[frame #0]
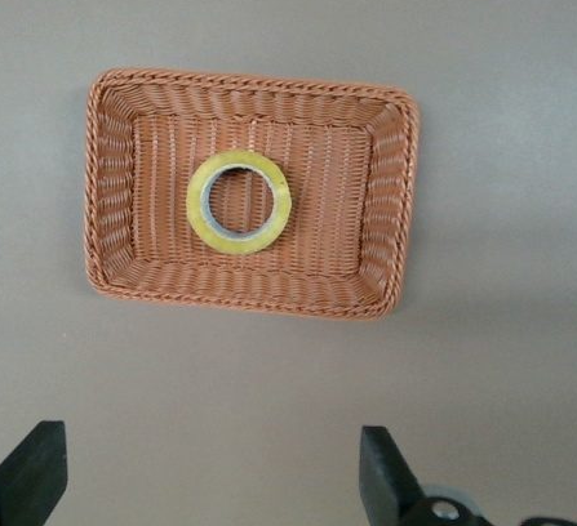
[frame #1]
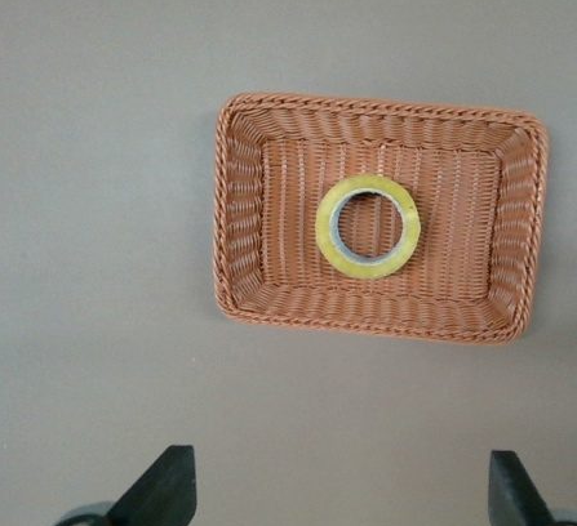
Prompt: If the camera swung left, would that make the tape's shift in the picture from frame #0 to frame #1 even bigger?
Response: yes

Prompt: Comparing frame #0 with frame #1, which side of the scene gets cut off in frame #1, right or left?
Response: right

